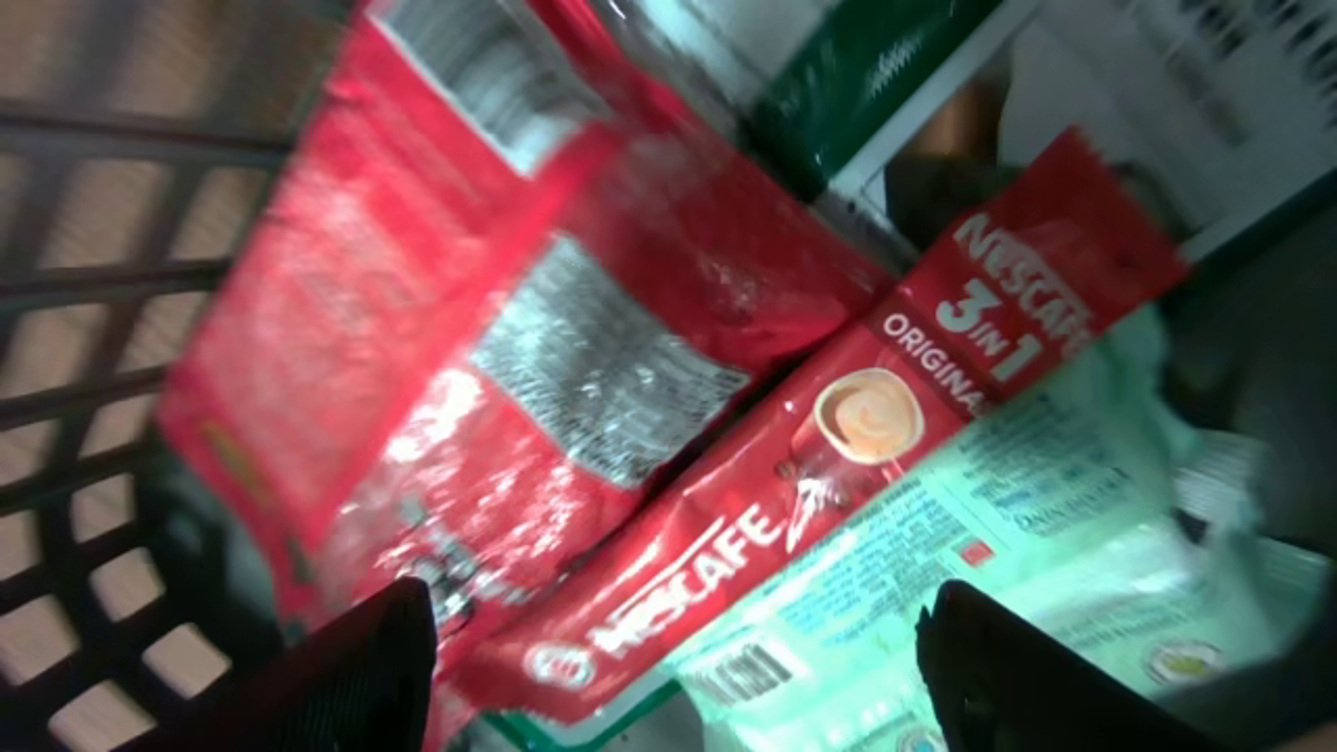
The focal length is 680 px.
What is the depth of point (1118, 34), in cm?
10.6
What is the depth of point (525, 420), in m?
0.122
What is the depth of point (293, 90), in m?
0.131
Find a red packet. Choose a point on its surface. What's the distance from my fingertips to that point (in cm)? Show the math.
Where the fingertips would meet: pixel (666, 617), depth ≈ 9.5 cm
Red packet: pixel (1051, 260), depth ≈ 10.1 cm
Ahead = object depth - fingertip depth = 10.1 - 9.5 = 0.6 cm
Right of the fingertips ≈ 5.8 cm
Down from the fingertips ≈ -5.1 cm
Total distance = √(ahead² + right² + down²) = √(0.6² + 5.8² + (-5.1)²) = 7.7 cm
